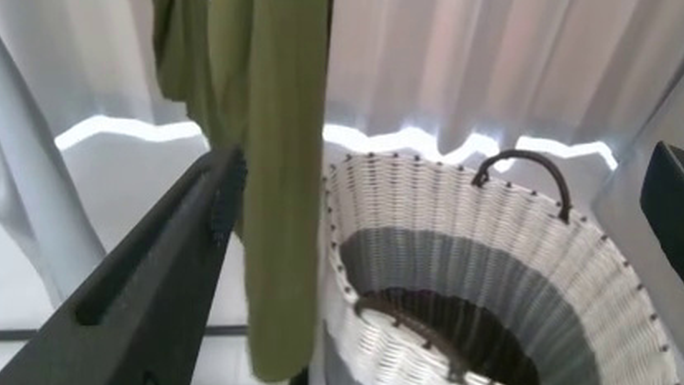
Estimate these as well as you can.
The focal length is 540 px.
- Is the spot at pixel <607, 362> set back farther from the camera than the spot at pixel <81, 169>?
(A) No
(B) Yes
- (A)
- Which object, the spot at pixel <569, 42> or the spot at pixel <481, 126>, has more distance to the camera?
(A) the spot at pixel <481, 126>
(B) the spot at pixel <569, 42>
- (A)
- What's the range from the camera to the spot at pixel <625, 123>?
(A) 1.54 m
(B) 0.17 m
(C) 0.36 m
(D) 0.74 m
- (A)
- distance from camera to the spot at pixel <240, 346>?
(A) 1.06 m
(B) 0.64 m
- (A)
